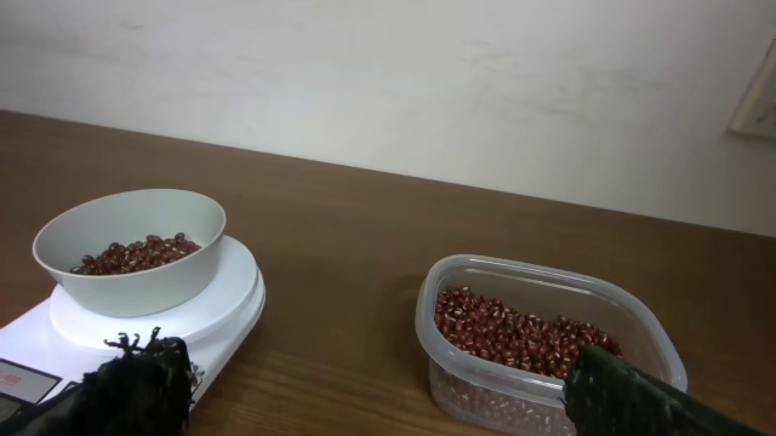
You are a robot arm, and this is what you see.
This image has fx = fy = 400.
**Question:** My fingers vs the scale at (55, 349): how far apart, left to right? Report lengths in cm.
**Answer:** Close to 22.1 centimetres left.

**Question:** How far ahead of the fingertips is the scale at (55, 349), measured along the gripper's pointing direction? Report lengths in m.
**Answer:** Something like 0.127 metres.

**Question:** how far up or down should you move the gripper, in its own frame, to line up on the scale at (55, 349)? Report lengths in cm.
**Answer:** Shift 11.7 centimetres down.

